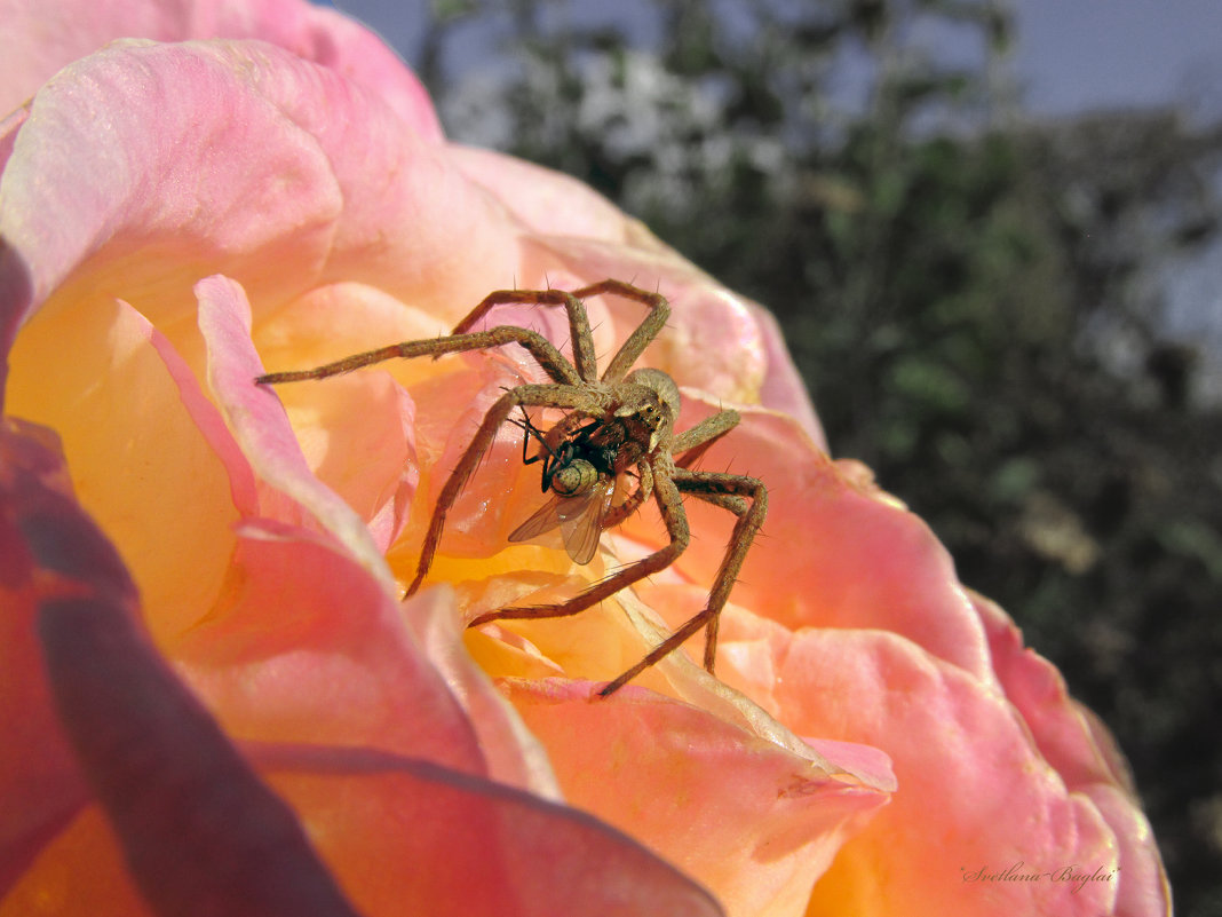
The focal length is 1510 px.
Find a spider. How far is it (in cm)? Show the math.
Position in the image: (593, 452)
Edge pixels: (457, 327), (732, 585)
Apparent size = √((732 - 457)² + (585 - 327)²) = 377 px
Actual size ≈ 2.5 cm
Distance from the camera = focal length × actual size / apparent size = 1510 × 2.5 / 377 = 10.0 cm
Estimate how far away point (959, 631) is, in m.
0.081
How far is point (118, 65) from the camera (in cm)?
6.2
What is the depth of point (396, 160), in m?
0.077
